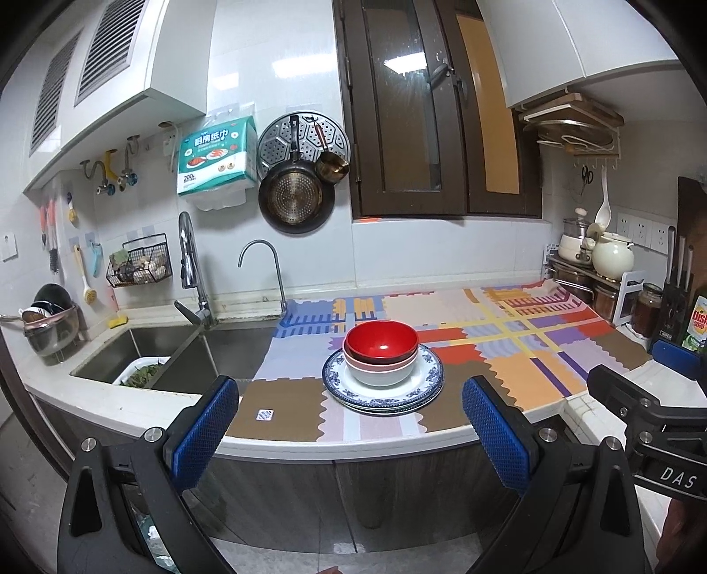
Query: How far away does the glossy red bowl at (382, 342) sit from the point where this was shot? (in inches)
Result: 18.5
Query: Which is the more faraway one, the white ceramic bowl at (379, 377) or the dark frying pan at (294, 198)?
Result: dark frying pan
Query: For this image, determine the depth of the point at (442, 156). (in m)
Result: 0.683
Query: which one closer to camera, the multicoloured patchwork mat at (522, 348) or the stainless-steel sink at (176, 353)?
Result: multicoloured patchwork mat
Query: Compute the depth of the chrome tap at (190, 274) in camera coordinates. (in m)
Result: 0.535
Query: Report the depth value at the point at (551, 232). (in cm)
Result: 78.3
